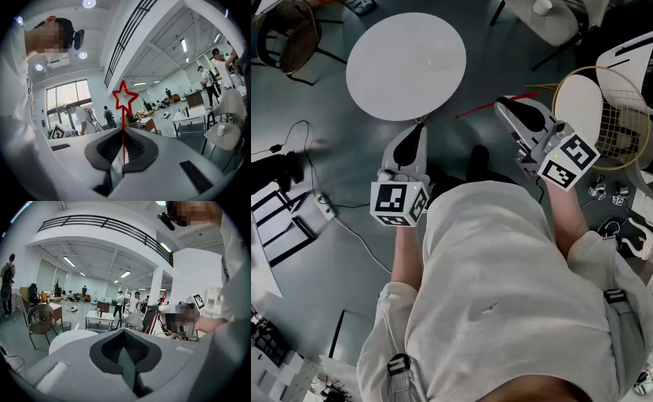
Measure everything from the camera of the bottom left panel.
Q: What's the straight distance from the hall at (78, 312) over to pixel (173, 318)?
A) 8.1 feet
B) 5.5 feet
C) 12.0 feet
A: C
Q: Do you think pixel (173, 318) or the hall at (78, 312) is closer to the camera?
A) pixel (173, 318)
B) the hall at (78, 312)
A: A
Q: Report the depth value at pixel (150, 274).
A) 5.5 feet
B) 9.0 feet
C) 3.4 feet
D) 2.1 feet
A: B
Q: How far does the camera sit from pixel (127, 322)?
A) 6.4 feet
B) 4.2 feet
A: B
